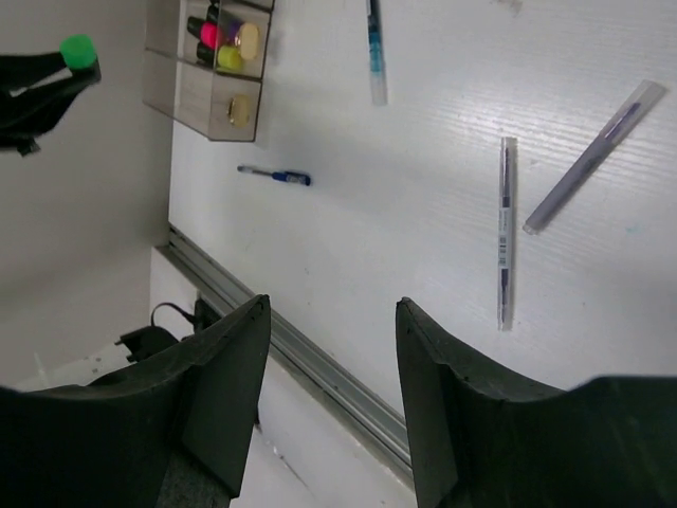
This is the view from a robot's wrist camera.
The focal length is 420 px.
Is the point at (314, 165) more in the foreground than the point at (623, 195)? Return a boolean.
false
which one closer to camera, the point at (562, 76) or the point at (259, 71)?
The closer one is the point at (562, 76).
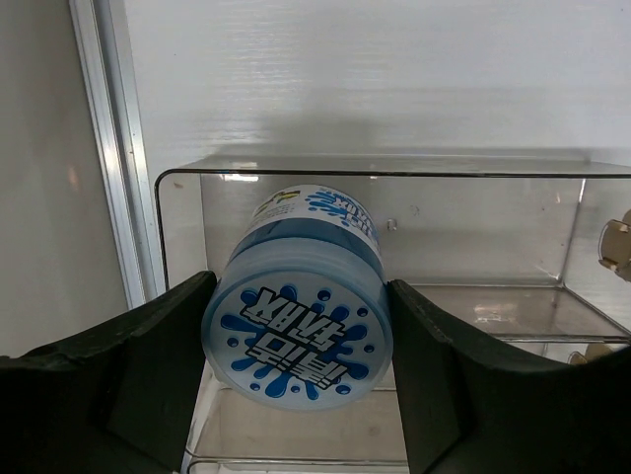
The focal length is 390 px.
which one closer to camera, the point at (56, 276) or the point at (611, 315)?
The closer one is the point at (56, 276).
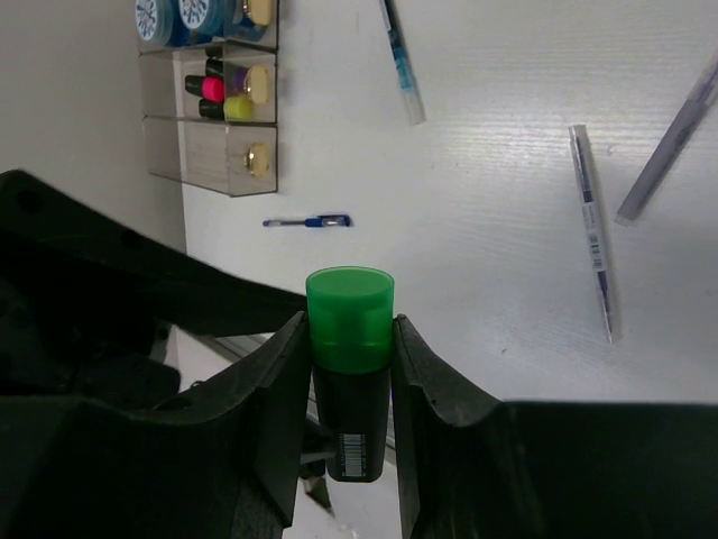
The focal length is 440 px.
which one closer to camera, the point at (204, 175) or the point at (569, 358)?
The closer one is the point at (569, 358).
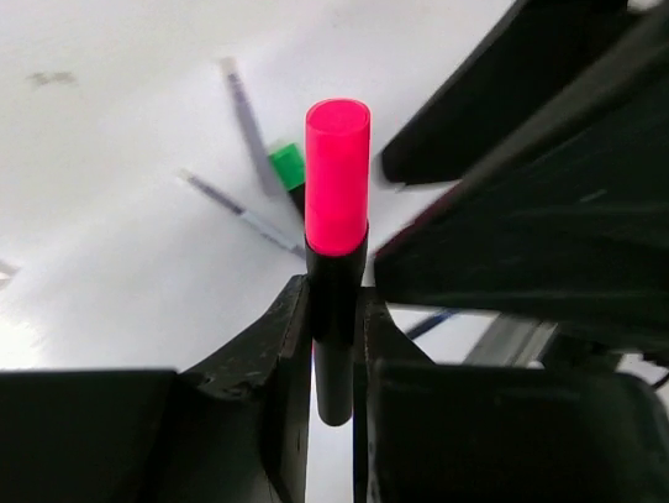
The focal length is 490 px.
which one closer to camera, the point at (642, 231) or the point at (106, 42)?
The closer one is the point at (642, 231).
